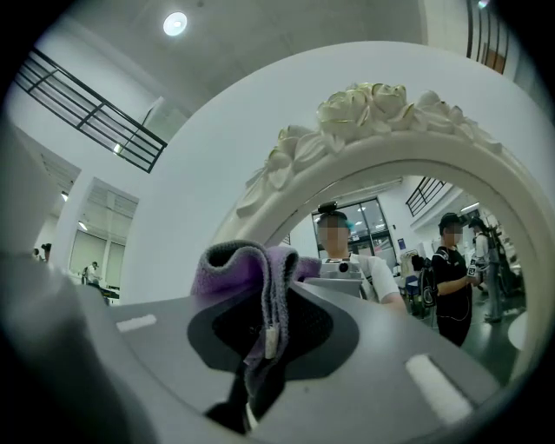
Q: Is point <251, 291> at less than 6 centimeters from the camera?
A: no
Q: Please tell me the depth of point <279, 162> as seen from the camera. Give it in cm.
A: 12.0 centimeters
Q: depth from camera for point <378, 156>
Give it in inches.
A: 4.0 inches
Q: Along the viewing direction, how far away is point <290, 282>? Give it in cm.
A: 8.8 centimeters
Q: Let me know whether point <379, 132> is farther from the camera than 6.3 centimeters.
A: yes
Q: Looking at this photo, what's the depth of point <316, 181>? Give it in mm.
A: 120 millimeters
